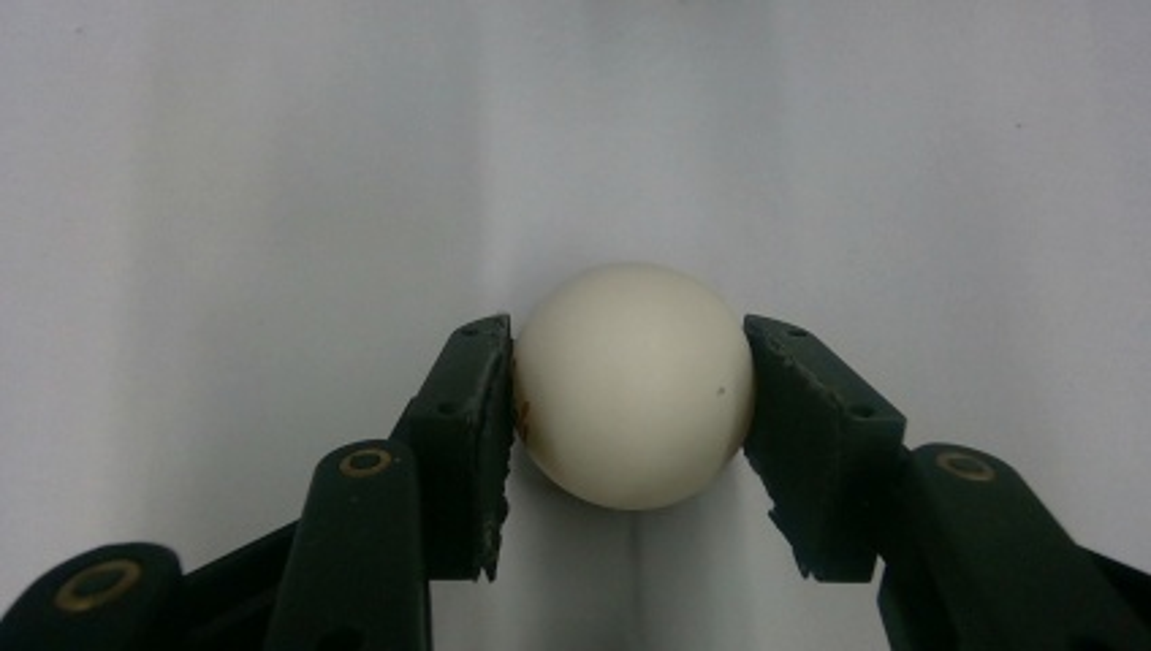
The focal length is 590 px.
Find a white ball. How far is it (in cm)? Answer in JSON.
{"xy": [633, 353], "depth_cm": 7.7}
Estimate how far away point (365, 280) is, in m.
0.127
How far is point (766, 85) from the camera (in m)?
0.131
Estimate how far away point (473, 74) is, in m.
0.133
